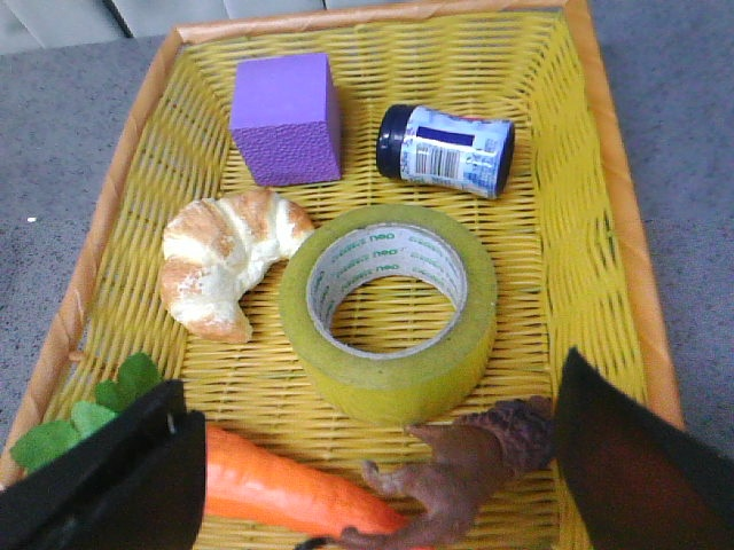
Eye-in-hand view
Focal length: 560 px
Prompt: Which way does the yellow basket located at column 596, row 172 travel if it's shoved inward, toward the photo's middle, right or left?
a. right
b. left
Response: b

Prompt: From the camera's view, to which side is the purple block located at column 284, row 118 displaced from the gripper, left or right?
a. right
b. left
Response: b

Prompt: In the camera's view, should the gripper head right or left to get from the purple block located at column 284, row 118 to the brown toy?
a. right
b. left
Response: a

Prompt: Suppose the croissant stays put and the brown toy gets nudged away from it. Seen from the camera, does the brown toy slide right or left?
a. right
b. left
Response: a

